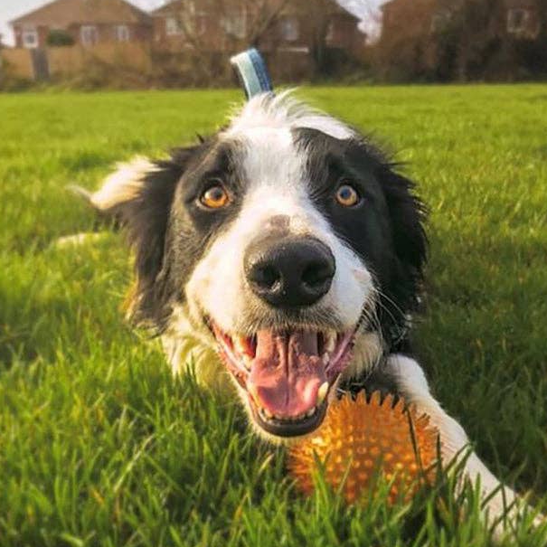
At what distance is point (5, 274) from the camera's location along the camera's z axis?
12.3 ft

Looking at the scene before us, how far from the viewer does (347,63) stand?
1431 inches

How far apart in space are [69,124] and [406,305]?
12149mm

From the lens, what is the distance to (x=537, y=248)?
422cm

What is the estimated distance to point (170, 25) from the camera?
38.1 meters

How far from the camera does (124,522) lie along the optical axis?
71.5 inches

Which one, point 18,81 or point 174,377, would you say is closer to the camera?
point 174,377

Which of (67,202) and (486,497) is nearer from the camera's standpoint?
(486,497)

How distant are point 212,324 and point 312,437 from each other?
2.05 ft

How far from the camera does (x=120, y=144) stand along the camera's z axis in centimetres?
964

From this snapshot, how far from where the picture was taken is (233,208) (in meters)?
2.61

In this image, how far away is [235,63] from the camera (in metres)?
4.64

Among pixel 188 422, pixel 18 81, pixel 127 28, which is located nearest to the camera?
pixel 188 422

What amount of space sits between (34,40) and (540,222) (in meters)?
52.9

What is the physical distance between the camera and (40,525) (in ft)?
5.90

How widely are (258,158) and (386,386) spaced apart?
96cm

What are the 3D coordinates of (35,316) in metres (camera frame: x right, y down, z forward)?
(-1.08, 0.20, 3.36)

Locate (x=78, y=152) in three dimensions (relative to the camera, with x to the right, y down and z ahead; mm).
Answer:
(-2252, -1398, 8534)

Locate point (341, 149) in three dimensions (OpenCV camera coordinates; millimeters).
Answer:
(264, -481, 2841)

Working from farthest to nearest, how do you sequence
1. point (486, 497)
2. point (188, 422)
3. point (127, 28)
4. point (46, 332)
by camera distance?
point (127, 28)
point (46, 332)
point (188, 422)
point (486, 497)

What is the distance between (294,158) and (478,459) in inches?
49.8

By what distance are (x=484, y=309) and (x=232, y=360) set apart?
4.69ft

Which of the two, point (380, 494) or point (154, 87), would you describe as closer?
point (380, 494)
